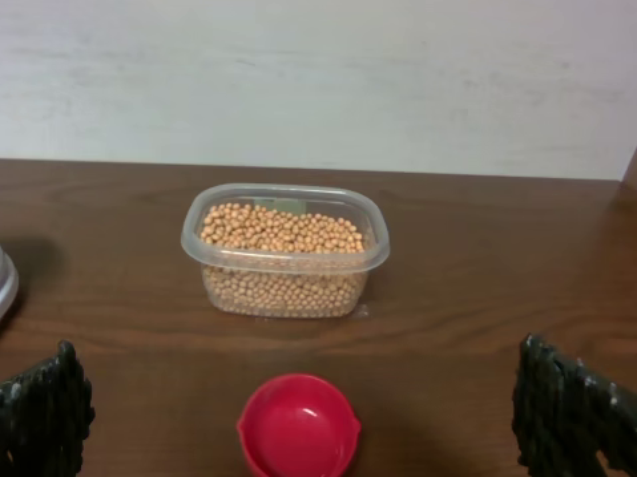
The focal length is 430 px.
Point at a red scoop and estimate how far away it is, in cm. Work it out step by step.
Pixel: (299, 425)
Edges: (238, 425), (359, 425)
Size in pixels = 359 - 238 = 121 px
Actual size ≈ 6.6 cm
Distance = focal length * actual size / size in pixels = 430 * 6.6 / 121 = 23.5 cm
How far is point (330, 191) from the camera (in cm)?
39.5
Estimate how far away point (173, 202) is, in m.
0.516
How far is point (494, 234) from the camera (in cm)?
48.5
